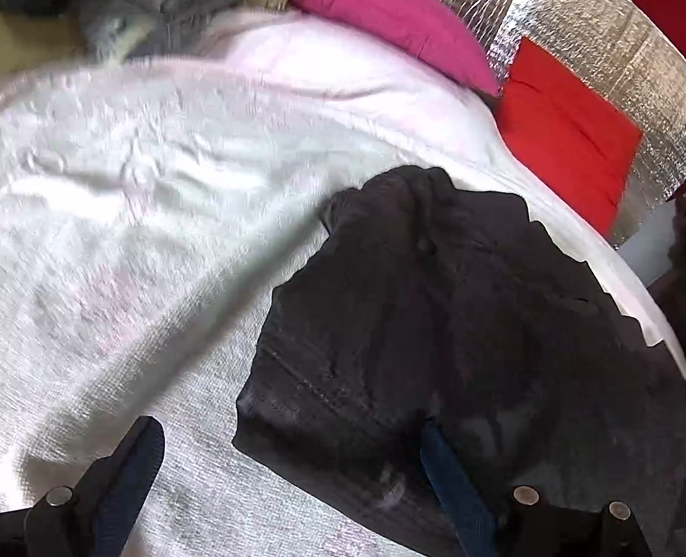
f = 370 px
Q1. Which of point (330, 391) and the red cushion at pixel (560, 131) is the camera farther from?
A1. The red cushion at pixel (560, 131)

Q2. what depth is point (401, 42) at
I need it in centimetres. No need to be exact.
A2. 47 centimetres

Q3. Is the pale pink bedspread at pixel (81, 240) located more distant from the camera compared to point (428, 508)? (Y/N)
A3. Y

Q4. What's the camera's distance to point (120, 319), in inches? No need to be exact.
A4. 6 inches

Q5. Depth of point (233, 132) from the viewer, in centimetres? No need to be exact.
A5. 30 centimetres

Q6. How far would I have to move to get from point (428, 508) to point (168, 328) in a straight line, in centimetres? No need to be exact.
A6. 13 centimetres

